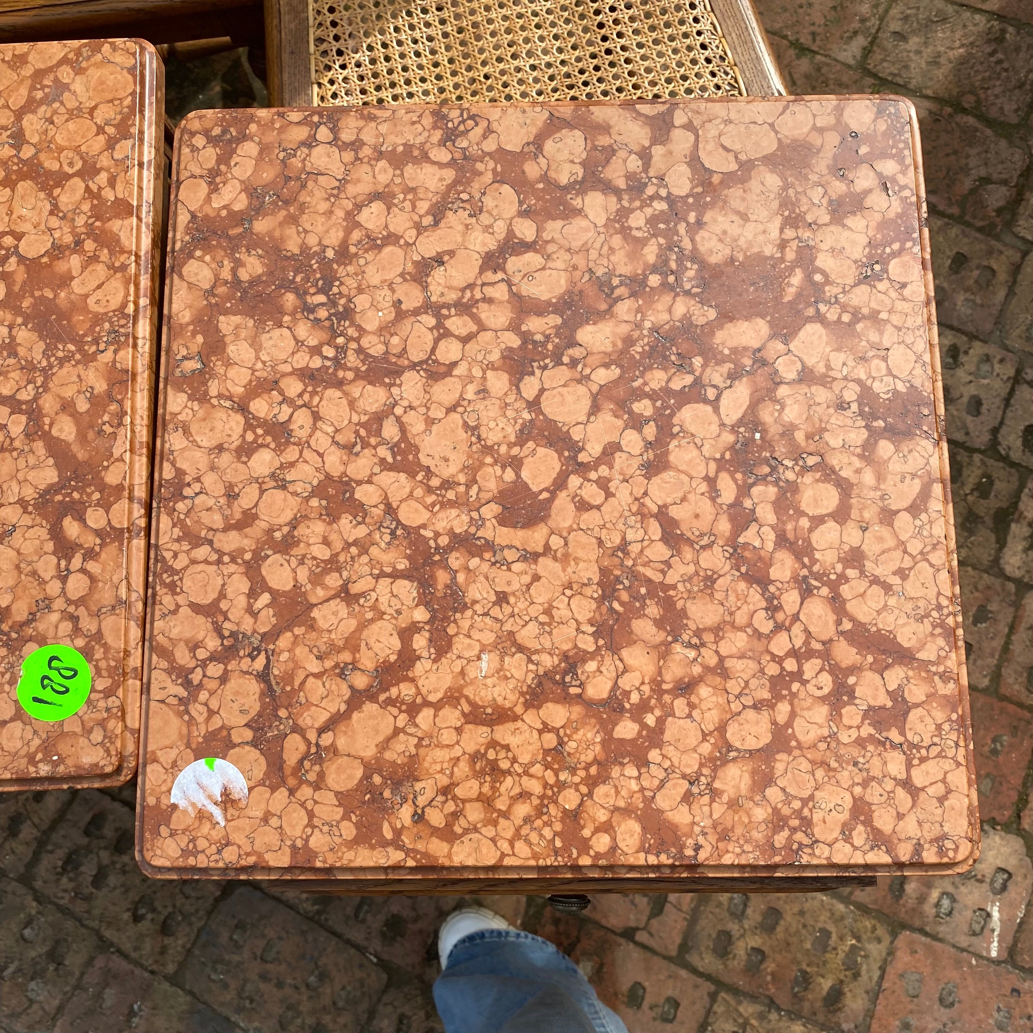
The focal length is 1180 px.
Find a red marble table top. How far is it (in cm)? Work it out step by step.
Location: (555, 500)
Edge pixels: (164, 469), (951, 525)
Apparent size = √((951 - 164)² + (525 - 469)²) = 789 px
Physical size ≈ 39.6 cm
Distance = focal length × physical size / apparent size = 1180 × 39.6 / 789 = 59.2 cm
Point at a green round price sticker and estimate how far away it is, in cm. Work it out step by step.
Location: (54, 683)
Edge pixels: (32, 716), (74, 649)
Apparent size = √((74 - 32)² + (716 - 649)²) = 79 px
Physical size ≈ 3.8 cm
Distance = focal length × physical size / apparent size = 1180 × 3.8 / 79 = 56.8 cm
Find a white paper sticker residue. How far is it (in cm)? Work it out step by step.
Location: (208, 787)
Edge pixels: (171, 792), (246, 782)
Apparent size = √((246 - 171)² + (792 - 782)²) = 76 px
Physical size ≈ 3.6 cm
Distance = focal length × physical size / apparent size = 1180 × 3.6 / 76 = 55.9 cm
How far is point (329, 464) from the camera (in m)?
0.597
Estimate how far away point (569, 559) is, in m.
0.589
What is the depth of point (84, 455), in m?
0.590
